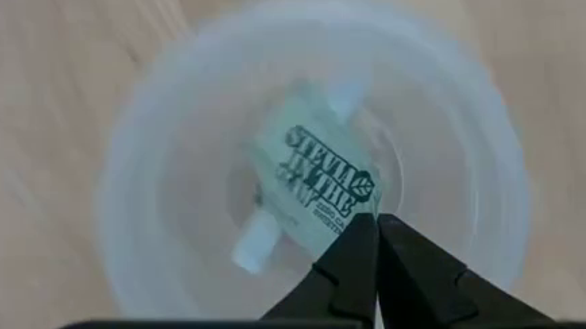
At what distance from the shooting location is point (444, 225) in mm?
165

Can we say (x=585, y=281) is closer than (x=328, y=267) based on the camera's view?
No

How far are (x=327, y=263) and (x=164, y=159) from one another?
108 mm

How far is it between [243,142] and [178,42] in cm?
4.4

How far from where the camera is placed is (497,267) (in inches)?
6.46

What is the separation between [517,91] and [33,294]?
0.652ft

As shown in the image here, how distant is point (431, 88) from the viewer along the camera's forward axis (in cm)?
16.1

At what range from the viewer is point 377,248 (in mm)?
86

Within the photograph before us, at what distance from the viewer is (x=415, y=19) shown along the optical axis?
16.0 centimetres

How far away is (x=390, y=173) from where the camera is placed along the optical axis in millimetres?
165

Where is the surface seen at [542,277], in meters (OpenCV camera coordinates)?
(0.098, 0.044, 0.164)

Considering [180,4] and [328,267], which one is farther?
[180,4]

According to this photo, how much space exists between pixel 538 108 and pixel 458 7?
0.049 meters

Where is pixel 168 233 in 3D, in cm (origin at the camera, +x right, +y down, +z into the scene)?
(-4.6, 2.6, 17.0)

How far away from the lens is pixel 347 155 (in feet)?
0.402

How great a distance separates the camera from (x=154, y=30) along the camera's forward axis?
0.539 ft

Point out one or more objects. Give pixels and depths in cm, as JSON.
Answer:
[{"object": "pale green Stevia packet", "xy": [322, 181], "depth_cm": 12.3}]
